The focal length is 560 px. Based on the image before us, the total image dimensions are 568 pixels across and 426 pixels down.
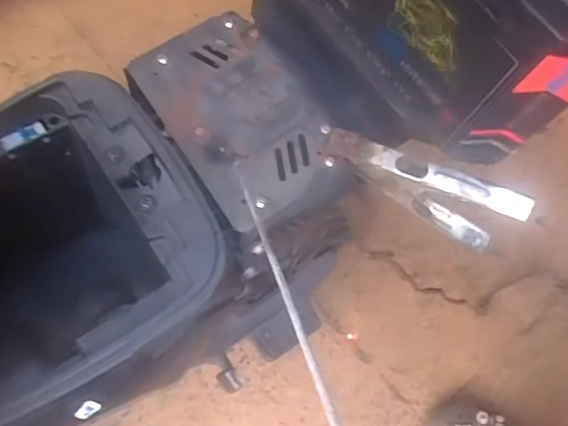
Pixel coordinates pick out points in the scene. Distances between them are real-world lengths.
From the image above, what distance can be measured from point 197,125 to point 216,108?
0.088 feet

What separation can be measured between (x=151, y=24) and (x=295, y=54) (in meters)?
1.04

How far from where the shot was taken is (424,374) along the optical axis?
1096 mm

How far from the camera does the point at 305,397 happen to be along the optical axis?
1044 mm

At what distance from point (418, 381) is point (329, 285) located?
0.25 m

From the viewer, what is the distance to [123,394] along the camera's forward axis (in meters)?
0.52

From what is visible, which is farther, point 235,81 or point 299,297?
point 299,297

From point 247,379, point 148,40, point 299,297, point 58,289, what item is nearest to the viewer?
point 58,289

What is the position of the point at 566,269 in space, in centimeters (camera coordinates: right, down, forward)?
(57.5, 11.5, 114.8)

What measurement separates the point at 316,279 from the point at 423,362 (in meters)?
0.32

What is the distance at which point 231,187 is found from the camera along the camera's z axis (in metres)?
0.55

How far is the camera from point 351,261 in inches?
44.94

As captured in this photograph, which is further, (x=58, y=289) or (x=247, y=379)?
(x=247, y=379)

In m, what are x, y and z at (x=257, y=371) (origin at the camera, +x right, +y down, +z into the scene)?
(-0.051, 0.300, 1.067)

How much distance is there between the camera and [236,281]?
61.5 centimetres

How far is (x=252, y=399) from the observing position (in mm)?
1051

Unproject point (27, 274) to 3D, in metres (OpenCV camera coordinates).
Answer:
(-0.349, 0.084, 0.769)

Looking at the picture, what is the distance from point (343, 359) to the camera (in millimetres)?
1087

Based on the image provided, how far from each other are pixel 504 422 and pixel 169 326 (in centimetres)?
81.8

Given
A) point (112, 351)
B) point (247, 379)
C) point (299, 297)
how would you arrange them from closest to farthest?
point (112, 351) → point (299, 297) → point (247, 379)

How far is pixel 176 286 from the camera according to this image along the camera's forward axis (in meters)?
0.51

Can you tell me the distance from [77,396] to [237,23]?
395mm

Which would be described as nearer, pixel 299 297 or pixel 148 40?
pixel 299 297
